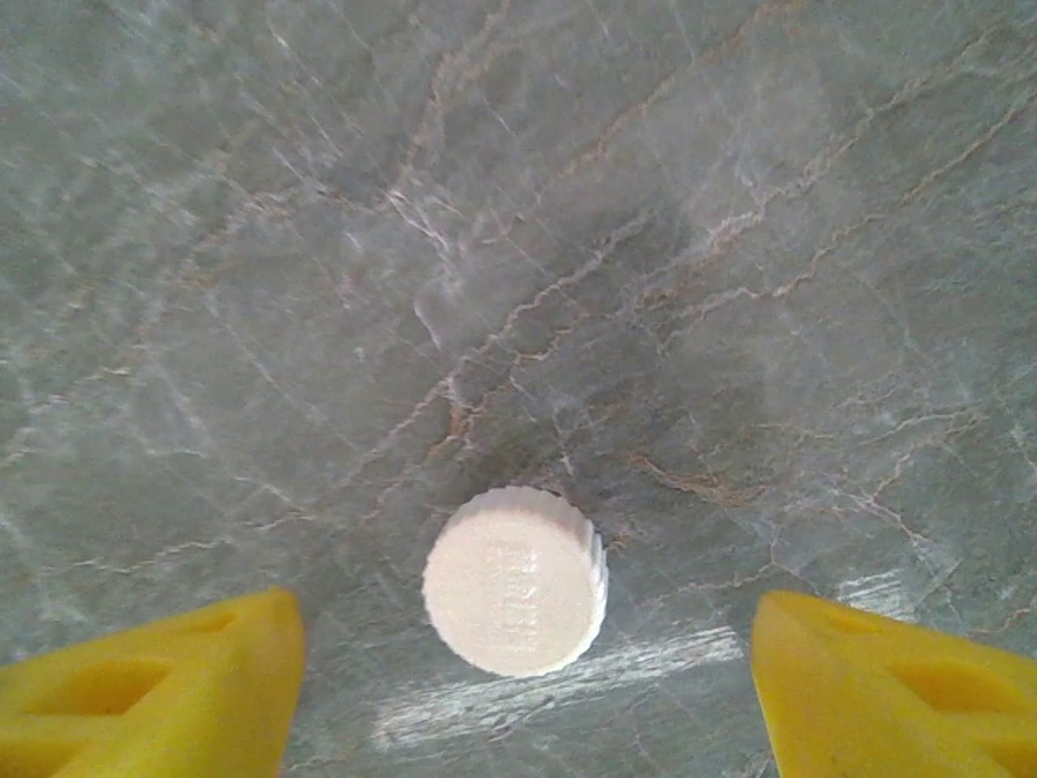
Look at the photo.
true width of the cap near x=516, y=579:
4 cm.
